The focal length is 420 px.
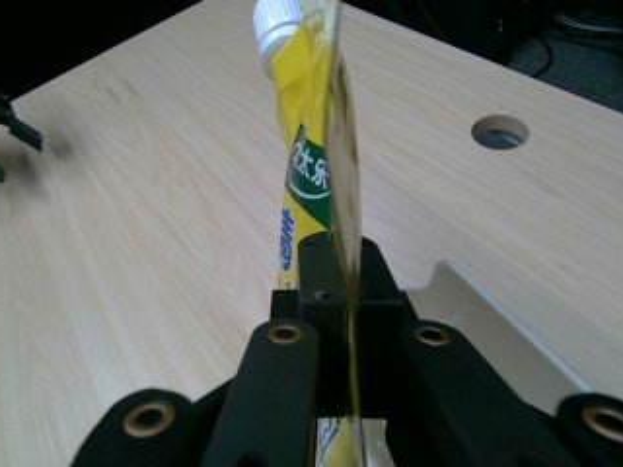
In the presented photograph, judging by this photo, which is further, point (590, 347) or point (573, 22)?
point (573, 22)

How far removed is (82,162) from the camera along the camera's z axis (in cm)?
48.7

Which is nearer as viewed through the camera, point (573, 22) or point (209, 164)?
point (209, 164)

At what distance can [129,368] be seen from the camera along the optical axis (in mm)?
320

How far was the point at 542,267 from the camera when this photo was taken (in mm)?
313

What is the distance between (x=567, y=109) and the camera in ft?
1.319

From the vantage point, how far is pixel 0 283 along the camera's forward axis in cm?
39.5

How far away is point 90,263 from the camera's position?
1.282 ft

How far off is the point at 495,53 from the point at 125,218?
1.457 m

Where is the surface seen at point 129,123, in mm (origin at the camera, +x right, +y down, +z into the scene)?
(-228, -138, 518)

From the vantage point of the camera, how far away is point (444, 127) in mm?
416

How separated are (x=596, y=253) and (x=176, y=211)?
1.162ft

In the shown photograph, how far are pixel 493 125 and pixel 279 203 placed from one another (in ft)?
0.731

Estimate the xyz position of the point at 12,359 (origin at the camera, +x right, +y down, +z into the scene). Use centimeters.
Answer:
(-25.2, 10.6, 34.2)

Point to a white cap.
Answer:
(279,24)

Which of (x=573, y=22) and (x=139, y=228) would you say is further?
(x=573, y=22)

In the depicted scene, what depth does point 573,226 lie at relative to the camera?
329mm

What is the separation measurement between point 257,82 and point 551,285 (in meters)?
0.387
